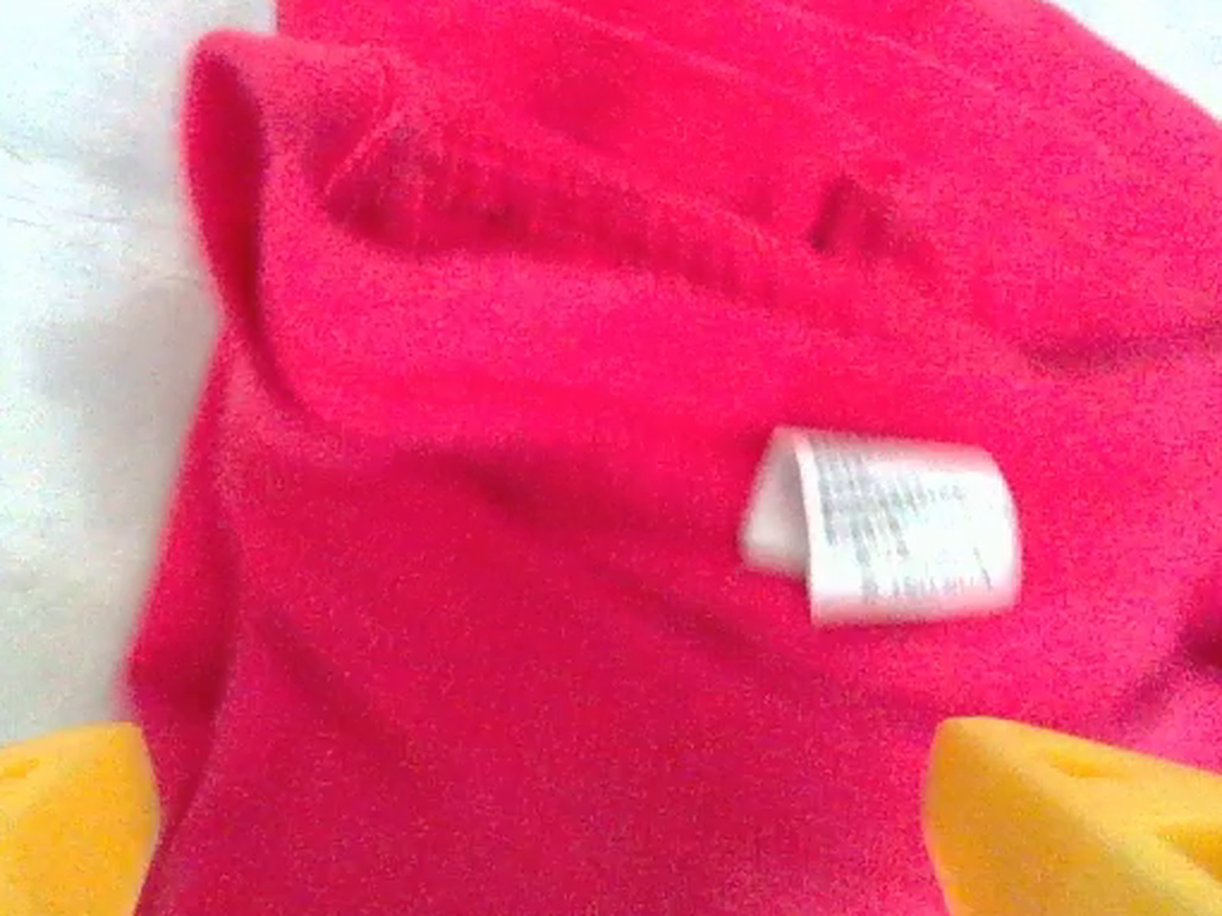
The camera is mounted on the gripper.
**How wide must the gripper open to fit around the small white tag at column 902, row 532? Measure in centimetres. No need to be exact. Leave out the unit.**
2

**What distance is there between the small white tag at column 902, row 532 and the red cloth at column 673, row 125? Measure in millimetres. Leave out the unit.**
61

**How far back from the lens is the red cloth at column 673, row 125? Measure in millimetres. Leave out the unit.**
128

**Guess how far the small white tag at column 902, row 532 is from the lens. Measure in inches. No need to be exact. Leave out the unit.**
5

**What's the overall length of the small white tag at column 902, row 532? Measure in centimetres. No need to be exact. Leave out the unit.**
4

